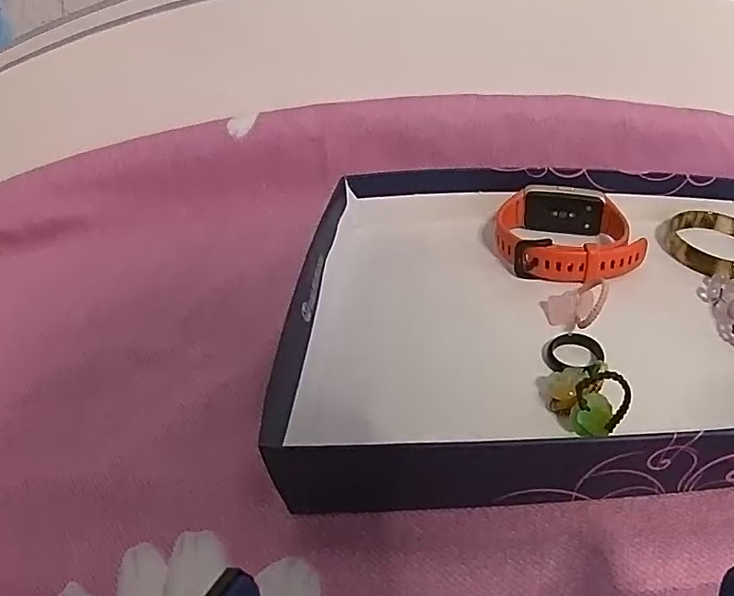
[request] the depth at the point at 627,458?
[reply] about 14.1 centimetres
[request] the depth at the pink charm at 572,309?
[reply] about 22.3 centimetres
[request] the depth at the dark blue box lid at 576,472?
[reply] about 14.5 centimetres
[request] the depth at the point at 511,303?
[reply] about 23.8 centimetres
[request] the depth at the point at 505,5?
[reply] about 33.4 centimetres
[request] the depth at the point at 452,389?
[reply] about 20.0 centimetres
